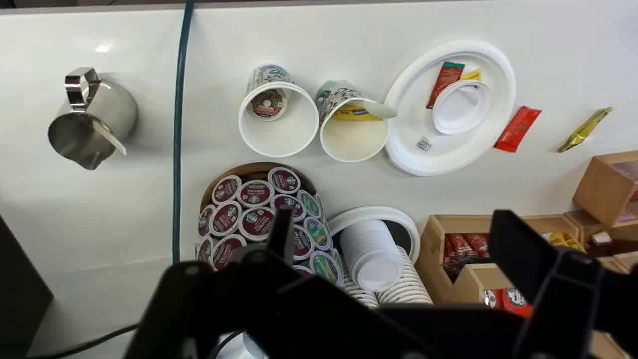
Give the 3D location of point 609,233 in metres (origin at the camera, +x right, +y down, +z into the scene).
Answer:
(0.578, 0.105, 0.735)

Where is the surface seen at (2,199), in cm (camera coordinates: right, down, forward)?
(-46.1, 2.6, 52.9)

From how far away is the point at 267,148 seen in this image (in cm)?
43.1

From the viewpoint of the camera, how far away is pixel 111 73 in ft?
1.50

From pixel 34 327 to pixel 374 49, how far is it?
0.73 metres

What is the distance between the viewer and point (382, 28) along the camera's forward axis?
49.1 centimetres

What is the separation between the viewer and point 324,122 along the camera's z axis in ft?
1.40

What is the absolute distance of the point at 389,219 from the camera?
677 millimetres

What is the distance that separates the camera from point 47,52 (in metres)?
0.43

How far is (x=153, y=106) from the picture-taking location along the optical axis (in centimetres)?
49.2

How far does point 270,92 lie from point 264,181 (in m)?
0.13

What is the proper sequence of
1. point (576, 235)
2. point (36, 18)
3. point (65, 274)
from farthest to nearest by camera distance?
point (576, 235) → point (65, 274) → point (36, 18)

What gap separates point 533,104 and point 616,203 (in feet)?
0.85

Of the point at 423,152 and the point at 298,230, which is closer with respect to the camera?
the point at 298,230

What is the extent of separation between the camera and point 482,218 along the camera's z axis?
738mm

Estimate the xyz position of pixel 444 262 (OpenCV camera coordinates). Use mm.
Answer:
(232, 153, 688)

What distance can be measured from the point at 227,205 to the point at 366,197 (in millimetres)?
269

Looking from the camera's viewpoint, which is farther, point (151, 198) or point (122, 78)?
point (151, 198)

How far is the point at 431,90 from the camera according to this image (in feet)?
1.83

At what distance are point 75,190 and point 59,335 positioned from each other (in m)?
0.36

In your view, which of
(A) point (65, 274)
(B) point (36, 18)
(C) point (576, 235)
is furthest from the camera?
(C) point (576, 235)

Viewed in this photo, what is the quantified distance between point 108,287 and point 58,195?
0.21 m

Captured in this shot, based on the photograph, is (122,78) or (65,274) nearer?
(122,78)
